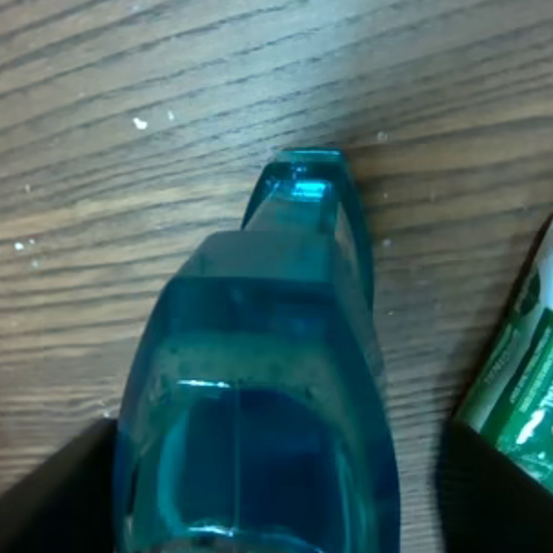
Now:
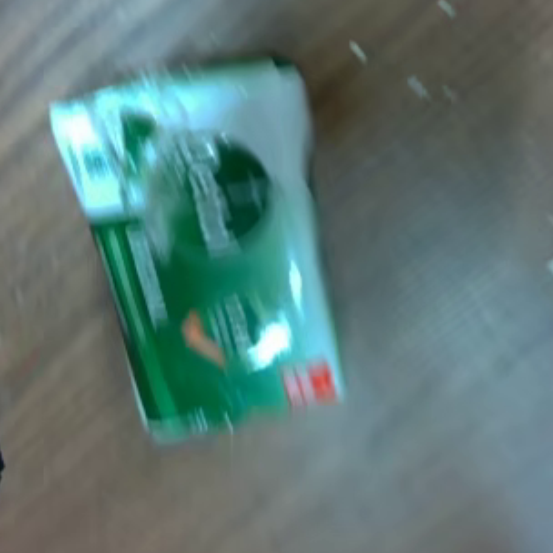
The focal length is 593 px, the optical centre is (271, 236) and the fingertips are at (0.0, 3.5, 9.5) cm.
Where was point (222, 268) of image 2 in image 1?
out of view
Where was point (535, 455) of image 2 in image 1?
out of view
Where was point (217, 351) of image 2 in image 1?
out of view
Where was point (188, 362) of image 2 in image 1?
[540, 445]
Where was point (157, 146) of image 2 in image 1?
out of view
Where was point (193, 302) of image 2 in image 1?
out of view
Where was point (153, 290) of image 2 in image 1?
out of view
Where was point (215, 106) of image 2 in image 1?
out of view
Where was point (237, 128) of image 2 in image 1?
out of view
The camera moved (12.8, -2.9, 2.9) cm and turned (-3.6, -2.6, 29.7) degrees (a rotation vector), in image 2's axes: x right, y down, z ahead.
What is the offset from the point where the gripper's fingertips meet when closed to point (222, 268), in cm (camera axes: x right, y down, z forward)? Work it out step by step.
Same point in image 1: out of view, so can't triangulate
Estimated depth ~ 13.8 cm
Right of the camera = (x - centre x) * depth / focal length = (222 - 271) * 13.8 / 593 = -1.1 cm
Down from the camera = (y - centre y) * depth / focal length = (268 - 236) * 13.8 / 593 = 0.7 cm
From the fingertips = (right, down, depth) - fingertips = (-1.1, 0.7, 13.8) - (0.0, 3.5, 9.5) = (-1.1, -2.8, 4.3) cm
Is that point where the fingertips would close? no
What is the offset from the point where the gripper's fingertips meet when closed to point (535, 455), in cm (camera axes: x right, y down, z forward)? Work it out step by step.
Same point in image 1: out of view, so can't triangulate
Estimated depth ~ 19.5 cm
Right of the camera ~ 8.8 cm
Down from the camera ~ 7.3 cm
From the fingertips = (right, down, depth) - fingertips = (8.8, 7.3, 19.5) - (0.0, 3.5, 9.5) = (8.8, 3.8, 10.0) cm
Is that point where the fingertips would close? no
